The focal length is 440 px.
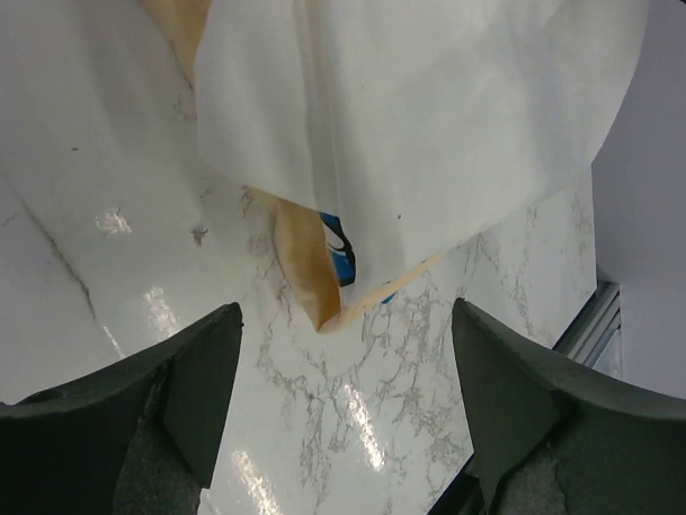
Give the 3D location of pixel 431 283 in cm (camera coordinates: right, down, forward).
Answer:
(6.6, 1.9, 32.8)

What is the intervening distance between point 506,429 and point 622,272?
0.639m

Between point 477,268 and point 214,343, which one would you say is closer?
point 214,343

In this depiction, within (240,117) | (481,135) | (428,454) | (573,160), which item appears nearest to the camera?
(240,117)

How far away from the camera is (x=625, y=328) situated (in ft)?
2.169

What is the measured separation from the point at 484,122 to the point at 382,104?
0.069 m

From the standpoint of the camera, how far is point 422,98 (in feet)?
0.552

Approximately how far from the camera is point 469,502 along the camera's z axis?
410 mm

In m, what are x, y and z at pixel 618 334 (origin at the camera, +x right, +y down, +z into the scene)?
(0.423, 0.117, 0.664)

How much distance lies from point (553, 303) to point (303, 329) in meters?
0.349

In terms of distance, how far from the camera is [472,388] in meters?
0.123

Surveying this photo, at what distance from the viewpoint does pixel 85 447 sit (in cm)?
6.2

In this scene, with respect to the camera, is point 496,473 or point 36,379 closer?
point 496,473

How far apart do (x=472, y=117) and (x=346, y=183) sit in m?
0.076

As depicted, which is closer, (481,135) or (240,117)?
(240,117)

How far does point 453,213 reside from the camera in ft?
0.634

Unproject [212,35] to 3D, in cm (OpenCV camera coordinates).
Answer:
(-3.9, -6.7, 13.3)

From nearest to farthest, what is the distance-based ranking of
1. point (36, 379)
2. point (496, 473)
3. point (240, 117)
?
point (496, 473), point (240, 117), point (36, 379)

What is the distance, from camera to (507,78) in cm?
20.9

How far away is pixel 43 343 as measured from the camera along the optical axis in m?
0.168

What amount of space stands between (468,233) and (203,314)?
0.428 ft

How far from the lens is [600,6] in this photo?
0.812 ft

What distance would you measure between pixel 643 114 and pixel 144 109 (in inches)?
21.89
